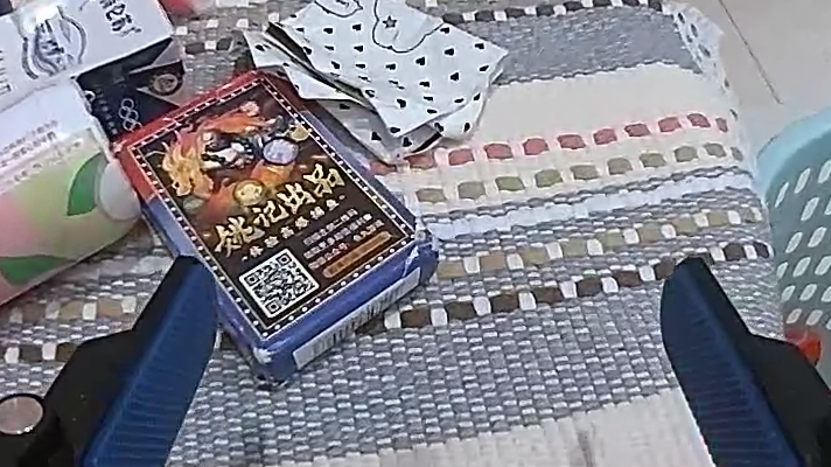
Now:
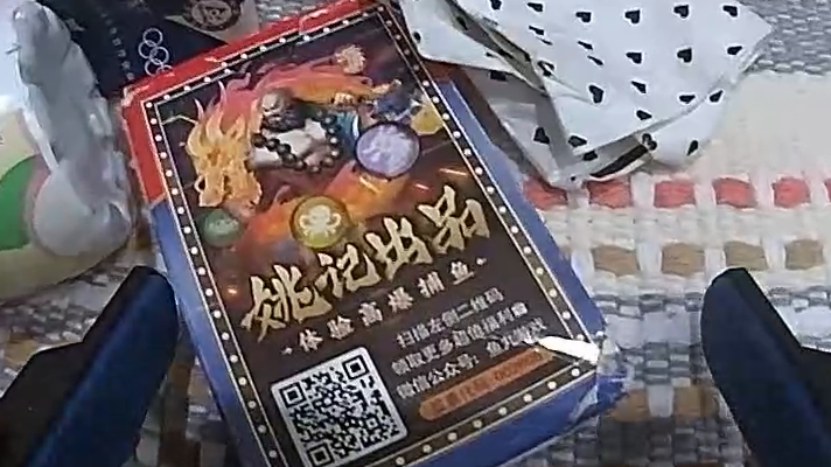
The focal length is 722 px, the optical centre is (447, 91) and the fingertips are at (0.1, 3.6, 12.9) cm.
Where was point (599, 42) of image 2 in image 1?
[402, 79]
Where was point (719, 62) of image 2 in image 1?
[476, 77]
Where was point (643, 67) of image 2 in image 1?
[430, 88]
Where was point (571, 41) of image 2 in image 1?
[384, 81]
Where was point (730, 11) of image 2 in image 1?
[479, 46]
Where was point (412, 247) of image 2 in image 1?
[303, 196]
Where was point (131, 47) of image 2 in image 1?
[114, 112]
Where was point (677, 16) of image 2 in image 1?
[447, 56]
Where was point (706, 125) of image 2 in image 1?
[473, 114]
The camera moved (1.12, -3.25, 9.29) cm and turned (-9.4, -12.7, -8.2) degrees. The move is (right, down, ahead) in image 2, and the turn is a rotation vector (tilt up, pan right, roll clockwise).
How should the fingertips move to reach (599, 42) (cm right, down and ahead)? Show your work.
In image 1: (402, 79)
Lens distortion: small
Corrected for the turn = (402, 79) rotated by (9.4, 12.7, 8.2) degrees = (574, -37)
Shift in y = -37 - 42 = -79 px
Pixels from centre = -37 - 91 = -128 px
Depth = (focal length * move down - pixels from centre * move ahead) / shift = (722 * (-3.25) - (-128) * 9.29) / (-79) = (-2346.5 - (-1189.12)) / (-79) = -1157.38 / (-79) = 14.7 cm
Right of the camera = (x - centre x) * depth / focal length = (599 - 447) * 14.7 / 722 = 3.1 cm
Down from the camera = (y - centre y) * depth / focal length = (42 - 91) * 14.7 / 722 = -1.0 cm
Offset = (right, down, depth) - fingertips = (3.1, -1.0, 14.7) - (0.1, 3.6, 12.9) = (3.0, -4.6, 1.8) cm
If I closed now, would that point be between the fingertips? no
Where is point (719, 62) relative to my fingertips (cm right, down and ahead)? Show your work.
In image 1: (476, 77)
Lens distortion: small
Corrected for the turn = (476, 77) rotated by (9.4, 12.7, 8.2) degrees = (653, -29)
Shift in y = -29 - 62 = -91 px
Pixels from centre = -29 - 91 = -120 px
Depth = (focal length * move down - pixels from centre * move ahead) / shift = (722 * (-3.25) - (-120) * 9.29) / (-91) = (-2346.5 - (-1114.8)) / (-91) = -1231.7 / (-91) = 13.5 cm
Right of the camera ~ 5.4 cm
Down from the camera ~ -0.6 cm
Offset = (right, down, depth) - fingertips = (5.4, -0.6, 13.5) - (0.1, 3.6, 12.9) = (5.3, -4.2, 0.6) cm
If I closed now, would that point be between the fingertips? no
